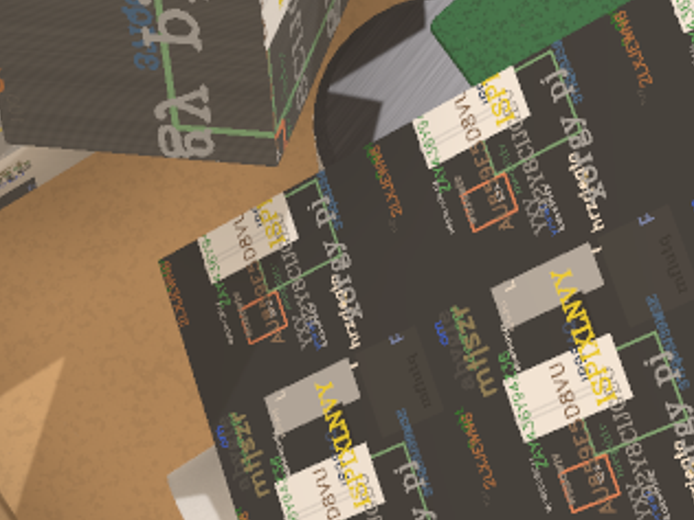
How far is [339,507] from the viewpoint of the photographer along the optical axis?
0.456 metres

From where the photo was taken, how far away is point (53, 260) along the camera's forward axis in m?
0.615

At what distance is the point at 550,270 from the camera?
43.0 cm

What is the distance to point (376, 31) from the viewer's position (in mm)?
602

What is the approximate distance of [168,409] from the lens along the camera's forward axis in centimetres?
59.3
